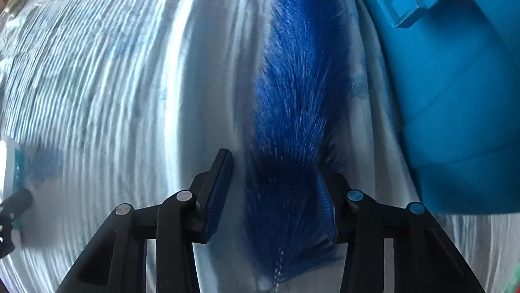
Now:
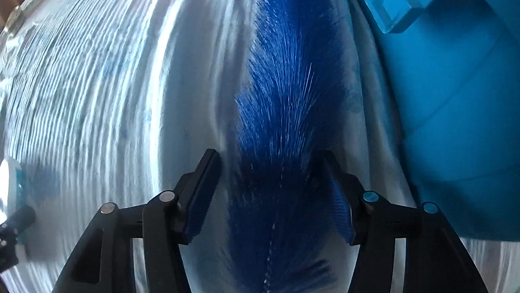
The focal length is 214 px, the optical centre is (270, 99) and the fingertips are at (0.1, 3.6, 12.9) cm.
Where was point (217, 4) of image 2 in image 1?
out of view
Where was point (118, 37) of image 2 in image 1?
[130, 19]
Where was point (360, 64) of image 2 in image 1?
[366, 58]
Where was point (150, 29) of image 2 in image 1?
[164, 12]
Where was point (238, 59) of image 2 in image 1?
[253, 47]
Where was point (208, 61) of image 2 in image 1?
[224, 46]
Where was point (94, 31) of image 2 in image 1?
[104, 12]
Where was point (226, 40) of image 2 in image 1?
[241, 27]
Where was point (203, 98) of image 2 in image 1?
[219, 80]
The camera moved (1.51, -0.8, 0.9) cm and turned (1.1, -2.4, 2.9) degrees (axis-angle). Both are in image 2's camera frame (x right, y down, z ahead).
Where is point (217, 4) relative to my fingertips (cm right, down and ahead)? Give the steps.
Match in image 1: out of view, so can't triangulate
Estimated depth ≈ 18.1 cm
Right of the camera ≈ -4.9 cm
Down from the camera ≈ -8.8 cm
From the fingertips = (right, down, depth) − fingertips = (-4.9, -8.8, 18.1) − (0.1, 3.6, 12.9) = (-5.0, -12.4, 5.2) cm
Between the fingers? no
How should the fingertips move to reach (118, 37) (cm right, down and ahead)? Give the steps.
Match in image 1: (130, 19)
Lens distortion: too large to triangulate
Estimated depth ≈ 16.6 cm
Right of the camera ≈ -15.0 cm
Down from the camera ≈ -6.1 cm
From the fingertips = (right, down, depth) − fingertips = (-15.0, -6.1, 16.6) − (0.1, 3.6, 12.9) = (-15.1, -9.7, 3.7) cm
Between the fingers? no
